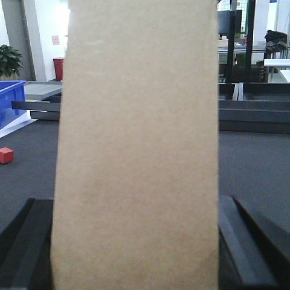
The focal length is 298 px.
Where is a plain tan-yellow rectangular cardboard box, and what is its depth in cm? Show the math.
Pixel: (138, 145)
Edges: (58, 145), (217, 145)
Size in the image = 217 - 58 = 159 px
True size ~ 4.7 cm
Depth = focal length * true size / size in the image = 298 * 4.7 / 159 = 8.8 cm
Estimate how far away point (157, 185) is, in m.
0.086
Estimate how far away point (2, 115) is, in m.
1.271
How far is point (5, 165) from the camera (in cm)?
92.8
